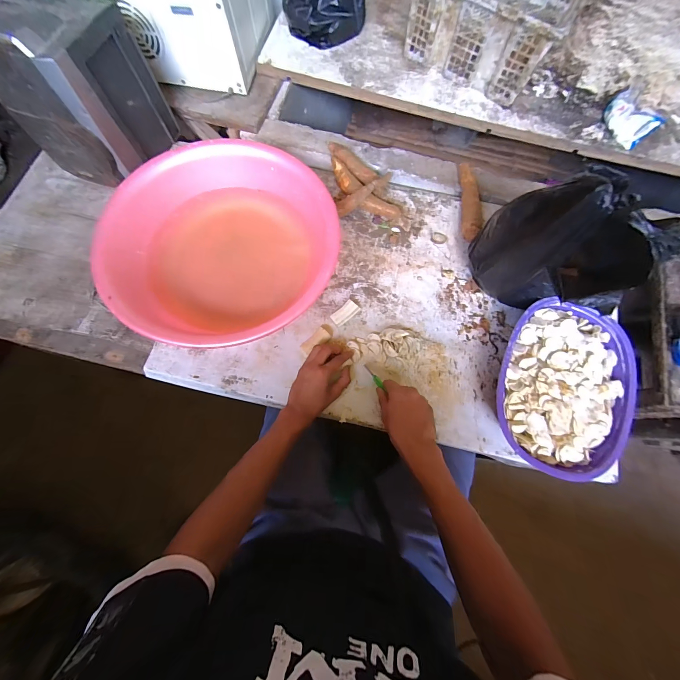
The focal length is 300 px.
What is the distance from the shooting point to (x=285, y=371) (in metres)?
0.569

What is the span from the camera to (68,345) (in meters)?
0.586

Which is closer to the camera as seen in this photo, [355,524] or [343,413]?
[355,524]

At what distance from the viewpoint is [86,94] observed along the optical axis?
0.521 meters

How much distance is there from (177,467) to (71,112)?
1138 mm

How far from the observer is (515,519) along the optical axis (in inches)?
49.21

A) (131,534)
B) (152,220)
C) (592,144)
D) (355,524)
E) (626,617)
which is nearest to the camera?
(355,524)

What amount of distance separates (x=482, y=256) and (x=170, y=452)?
129.5 cm

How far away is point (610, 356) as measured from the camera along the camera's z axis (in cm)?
54.2

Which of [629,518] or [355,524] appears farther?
[629,518]

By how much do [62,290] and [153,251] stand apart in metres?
0.205

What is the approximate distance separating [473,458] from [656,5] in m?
1.379

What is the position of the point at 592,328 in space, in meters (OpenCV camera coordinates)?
(0.467, -0.022, 0.555)

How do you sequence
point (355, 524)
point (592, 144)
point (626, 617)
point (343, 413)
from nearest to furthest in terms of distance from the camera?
point (355, 524)
point (343, 413)
point (592, 144)
point (626, 617)

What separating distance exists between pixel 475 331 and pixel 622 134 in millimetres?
605

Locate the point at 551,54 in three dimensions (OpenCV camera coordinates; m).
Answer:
(0.558, -0.755, 0.792)

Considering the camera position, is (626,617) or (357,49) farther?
(626,617)

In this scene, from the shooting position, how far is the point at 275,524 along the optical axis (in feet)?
1.440

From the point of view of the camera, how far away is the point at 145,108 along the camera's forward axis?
63.2 centimetres

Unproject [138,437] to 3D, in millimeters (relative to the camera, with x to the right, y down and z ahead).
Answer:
(-793, 385, 1182)

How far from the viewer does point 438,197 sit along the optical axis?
0.697m

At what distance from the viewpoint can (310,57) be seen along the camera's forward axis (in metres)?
0.746

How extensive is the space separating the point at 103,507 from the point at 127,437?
0.789ft
